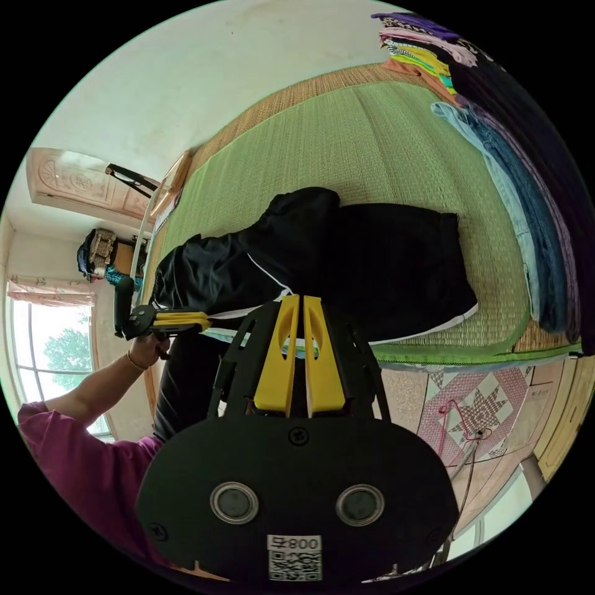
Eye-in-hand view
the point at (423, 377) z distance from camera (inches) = 23.5
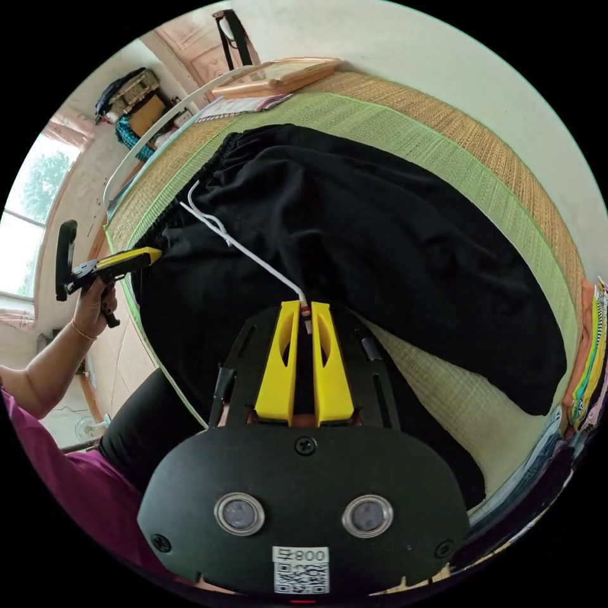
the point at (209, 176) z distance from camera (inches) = 9.9
